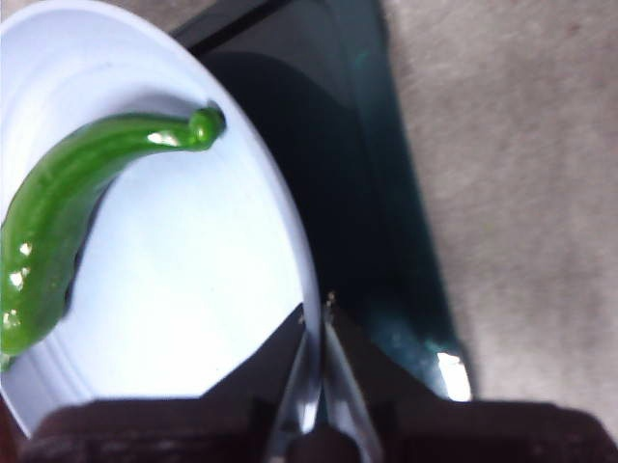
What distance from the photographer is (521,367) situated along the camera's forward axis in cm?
13.0

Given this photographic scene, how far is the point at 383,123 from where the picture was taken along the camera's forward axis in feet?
0.44

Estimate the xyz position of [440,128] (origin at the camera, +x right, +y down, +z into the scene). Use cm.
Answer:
(3.7, -3.0, 13.1)

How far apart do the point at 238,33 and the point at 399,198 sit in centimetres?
8.3

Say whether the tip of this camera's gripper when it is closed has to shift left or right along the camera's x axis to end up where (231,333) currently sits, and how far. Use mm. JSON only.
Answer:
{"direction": "left", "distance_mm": 34}

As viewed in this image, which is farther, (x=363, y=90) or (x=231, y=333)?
(x=231, y=333)

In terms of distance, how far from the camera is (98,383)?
21.2 centimetres

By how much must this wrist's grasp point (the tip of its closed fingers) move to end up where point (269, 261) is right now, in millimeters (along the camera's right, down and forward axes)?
(-17, -19, 28)

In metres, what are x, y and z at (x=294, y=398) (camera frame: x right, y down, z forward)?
(-0.005, 0.038, 0.097)

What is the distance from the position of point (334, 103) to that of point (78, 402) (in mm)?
191

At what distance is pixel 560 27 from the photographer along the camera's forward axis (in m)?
0.11

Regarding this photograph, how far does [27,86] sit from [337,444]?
0.596ft

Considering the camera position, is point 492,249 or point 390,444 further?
point 492,249

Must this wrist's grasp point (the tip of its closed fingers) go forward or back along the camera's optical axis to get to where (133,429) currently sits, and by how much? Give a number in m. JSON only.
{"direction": "back", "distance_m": 0.070}

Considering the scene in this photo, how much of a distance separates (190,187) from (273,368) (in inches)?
3.73

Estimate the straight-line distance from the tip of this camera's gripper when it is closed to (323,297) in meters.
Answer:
0.03

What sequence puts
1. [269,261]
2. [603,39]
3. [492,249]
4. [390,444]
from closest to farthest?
[390,444]
[603,39]
[492,249]
[269,261]

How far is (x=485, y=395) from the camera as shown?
0.445ft

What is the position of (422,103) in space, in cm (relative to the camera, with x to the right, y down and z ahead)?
(3.2, -3.8, 13.2)

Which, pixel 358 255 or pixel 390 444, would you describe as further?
pixel 358 255

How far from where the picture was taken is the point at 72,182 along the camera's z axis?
0.549ft

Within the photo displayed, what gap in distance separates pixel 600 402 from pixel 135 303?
17.5 centimetres

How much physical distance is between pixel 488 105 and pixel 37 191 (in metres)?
0.16

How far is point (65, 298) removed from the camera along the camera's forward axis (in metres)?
0.21

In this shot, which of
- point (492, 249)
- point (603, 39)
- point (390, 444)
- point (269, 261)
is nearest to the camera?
point (390, 444)

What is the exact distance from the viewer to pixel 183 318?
18.0 cm

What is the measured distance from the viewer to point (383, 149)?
0.14 metres
